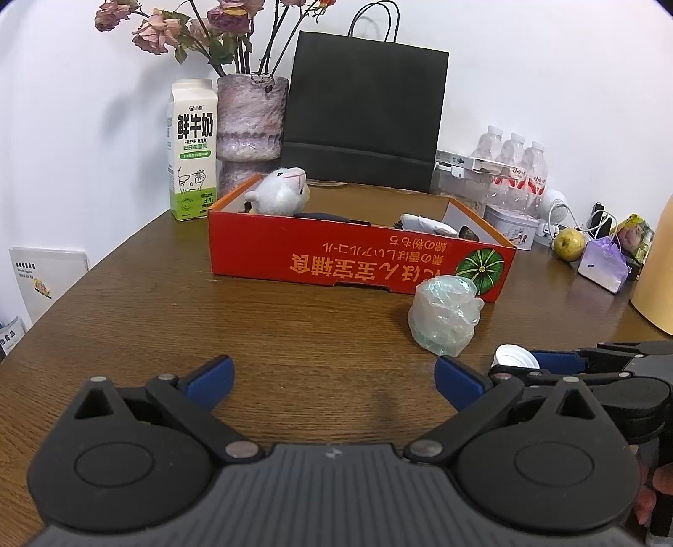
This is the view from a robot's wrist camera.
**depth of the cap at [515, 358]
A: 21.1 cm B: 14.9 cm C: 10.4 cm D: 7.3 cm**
A

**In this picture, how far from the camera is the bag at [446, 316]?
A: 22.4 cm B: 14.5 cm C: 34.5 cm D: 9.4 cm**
A

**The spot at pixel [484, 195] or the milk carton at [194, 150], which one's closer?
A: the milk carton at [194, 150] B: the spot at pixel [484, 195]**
A

